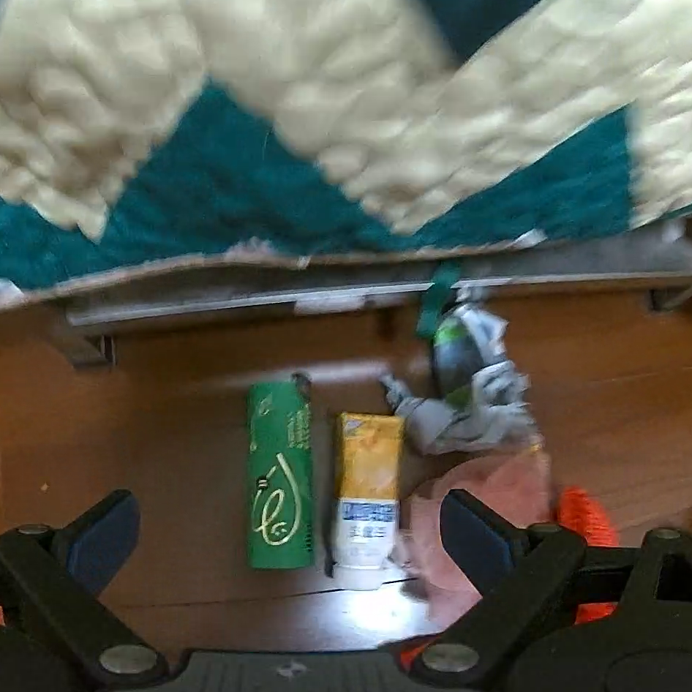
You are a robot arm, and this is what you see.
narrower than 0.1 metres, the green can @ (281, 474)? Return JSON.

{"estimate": true}

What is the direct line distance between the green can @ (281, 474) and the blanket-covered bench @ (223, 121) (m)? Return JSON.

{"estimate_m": 0.28}

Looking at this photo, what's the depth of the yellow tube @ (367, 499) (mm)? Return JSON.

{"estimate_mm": 390}

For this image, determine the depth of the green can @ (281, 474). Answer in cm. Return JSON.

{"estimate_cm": 39}

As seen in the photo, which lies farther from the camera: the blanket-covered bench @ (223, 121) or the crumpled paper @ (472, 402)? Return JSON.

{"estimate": "crumpled paper"}

